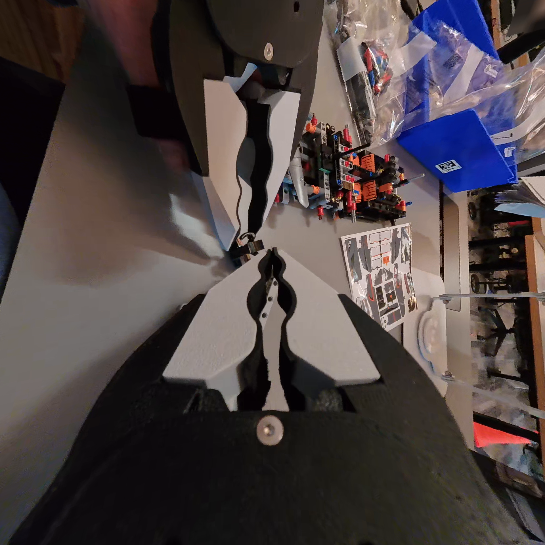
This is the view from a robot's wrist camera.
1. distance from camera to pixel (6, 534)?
12 centimetres
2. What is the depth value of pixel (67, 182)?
14 centimetres
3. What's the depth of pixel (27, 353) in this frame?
13 centimetres
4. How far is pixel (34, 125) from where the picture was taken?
14 centimetres
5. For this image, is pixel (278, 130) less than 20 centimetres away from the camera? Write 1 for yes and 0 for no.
1
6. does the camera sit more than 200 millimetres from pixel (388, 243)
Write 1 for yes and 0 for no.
1
